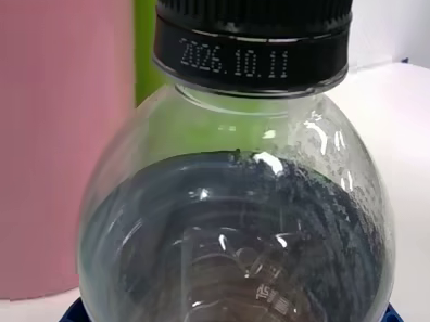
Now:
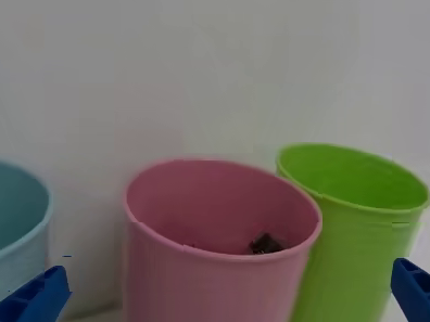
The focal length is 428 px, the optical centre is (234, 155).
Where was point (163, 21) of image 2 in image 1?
out of view
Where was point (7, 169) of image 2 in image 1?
out of view
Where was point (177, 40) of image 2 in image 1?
out of view
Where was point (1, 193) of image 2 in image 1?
out of view
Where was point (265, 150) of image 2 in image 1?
out of view
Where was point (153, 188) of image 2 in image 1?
out of view
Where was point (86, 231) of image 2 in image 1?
out of view
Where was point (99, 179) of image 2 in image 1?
out of view
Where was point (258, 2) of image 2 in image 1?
out of view
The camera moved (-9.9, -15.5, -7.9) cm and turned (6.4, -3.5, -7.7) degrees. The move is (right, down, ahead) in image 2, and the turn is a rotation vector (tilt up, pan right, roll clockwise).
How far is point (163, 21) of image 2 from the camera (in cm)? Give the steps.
In image 1: out of view, so can't triangulate
Depth ≈ 41.0 cm
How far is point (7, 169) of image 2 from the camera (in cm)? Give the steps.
In image 1: out of view, so can't triangulate
Depth ≈ 35.0 cm
